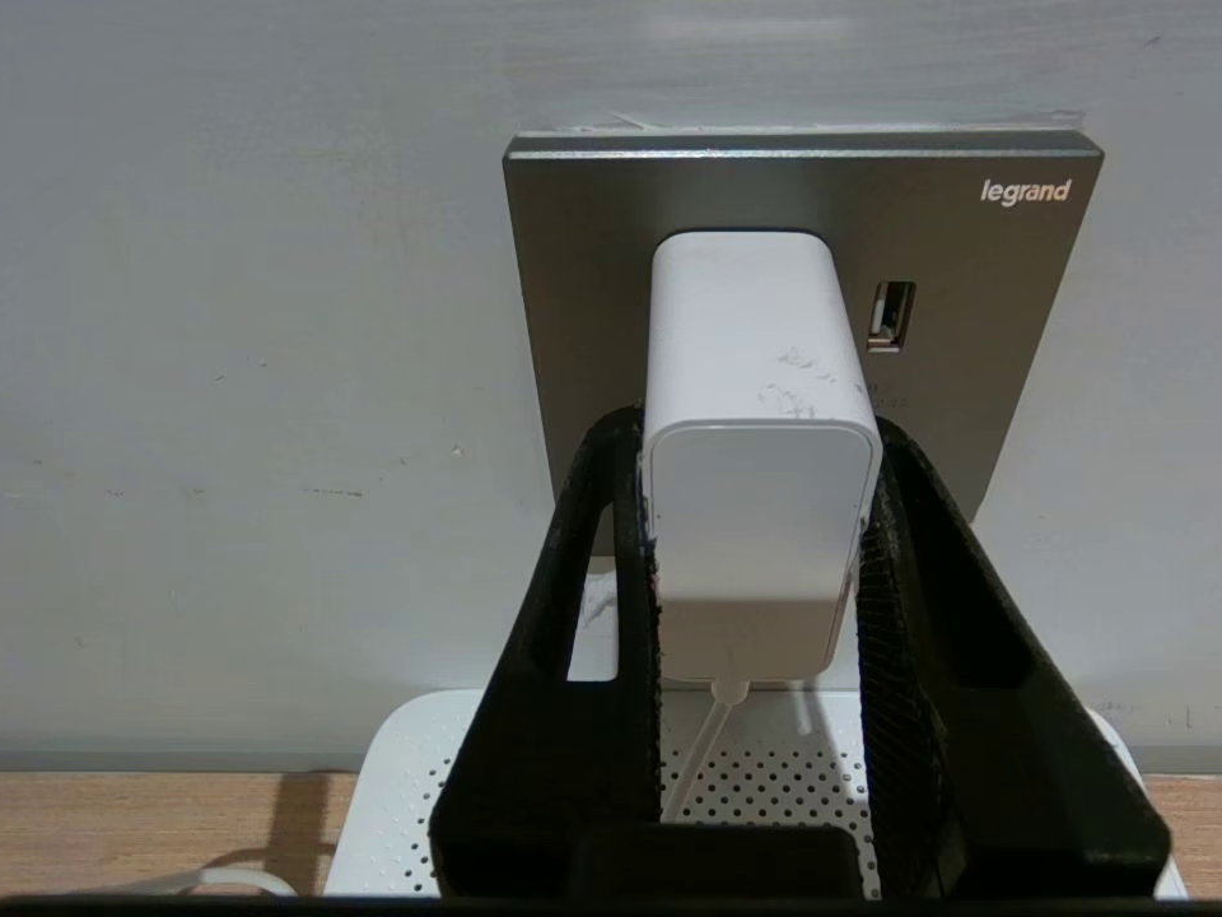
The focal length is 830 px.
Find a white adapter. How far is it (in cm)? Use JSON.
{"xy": [761, 450], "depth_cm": 10.1}
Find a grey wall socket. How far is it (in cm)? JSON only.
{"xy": [898, 195], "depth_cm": 11.9}
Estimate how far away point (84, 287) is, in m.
0.14
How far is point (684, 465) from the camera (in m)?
0.10
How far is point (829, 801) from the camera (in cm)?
20.8
